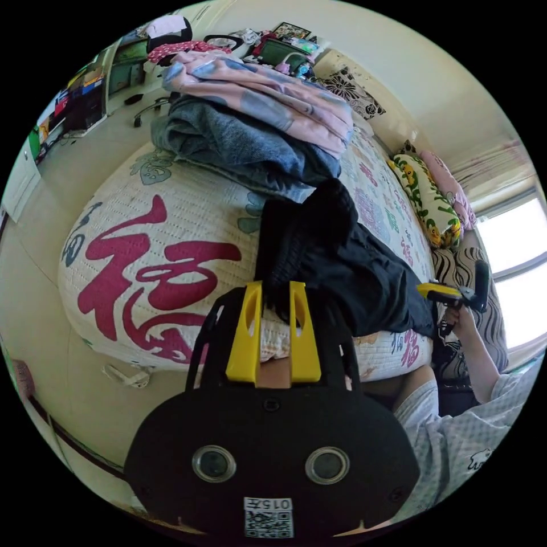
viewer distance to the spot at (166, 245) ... 163 millimetres.
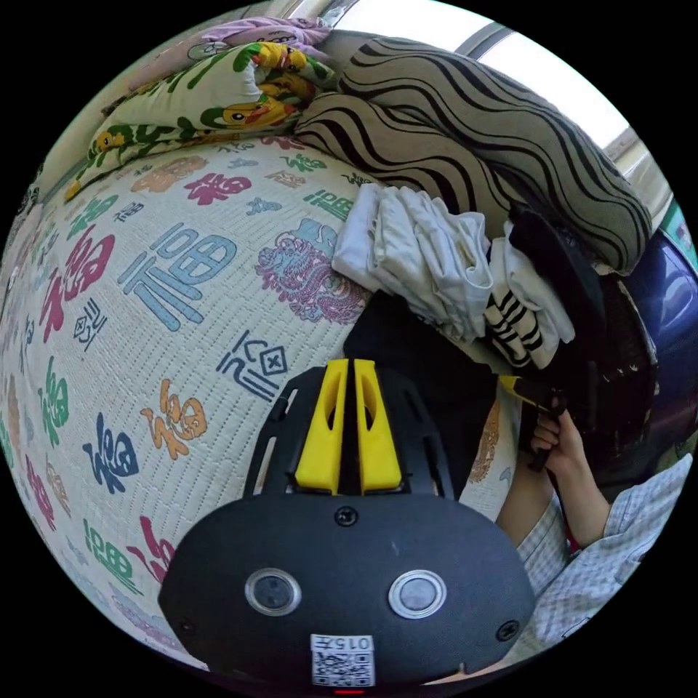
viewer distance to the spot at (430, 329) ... 326 millimetres.
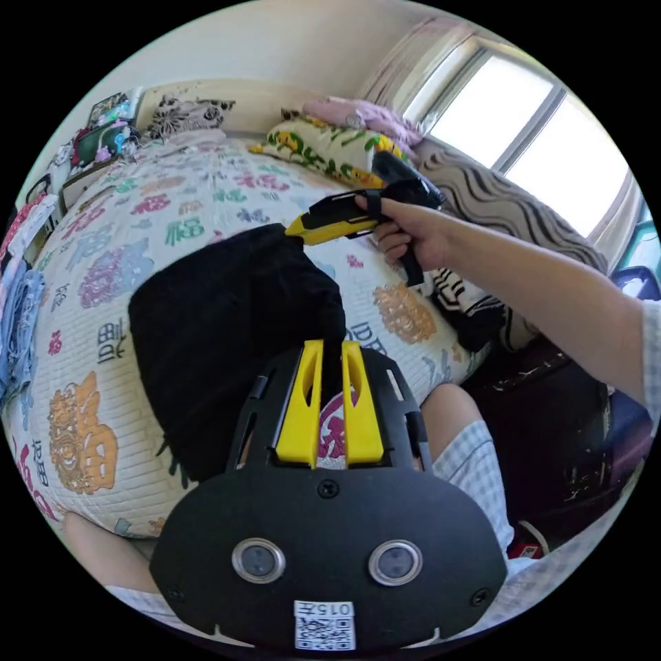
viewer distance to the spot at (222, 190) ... 497 millimetres.
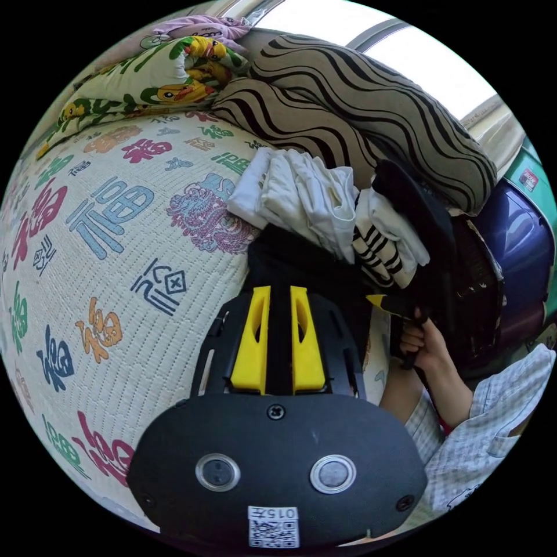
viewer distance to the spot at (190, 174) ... 277 millimetres.
